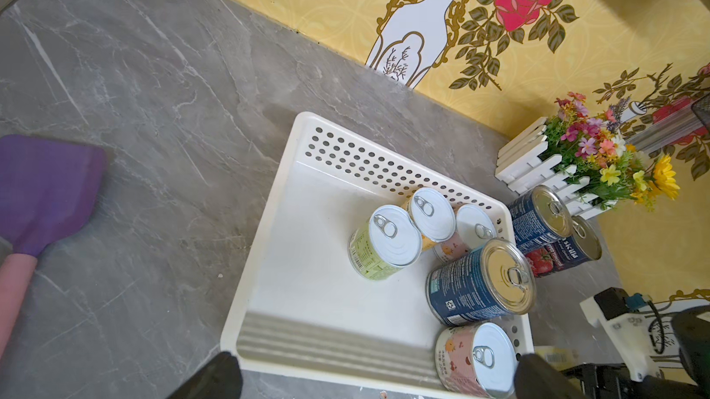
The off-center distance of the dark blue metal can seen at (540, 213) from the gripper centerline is 0.253 m right.
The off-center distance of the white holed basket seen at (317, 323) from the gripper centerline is 0.063 m left.
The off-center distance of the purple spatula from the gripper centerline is 0.297 m left.
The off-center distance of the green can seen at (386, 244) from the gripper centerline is 0.017 m right.
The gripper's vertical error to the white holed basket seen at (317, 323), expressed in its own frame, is 0.173 m down.
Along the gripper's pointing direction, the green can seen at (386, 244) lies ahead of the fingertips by 0.227 m.
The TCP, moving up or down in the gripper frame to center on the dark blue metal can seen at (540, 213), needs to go 0.121 m down.
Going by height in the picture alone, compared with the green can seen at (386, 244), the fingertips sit lower.
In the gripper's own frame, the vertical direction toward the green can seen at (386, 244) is down.
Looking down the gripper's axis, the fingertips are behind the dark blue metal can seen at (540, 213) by 0.324 m.
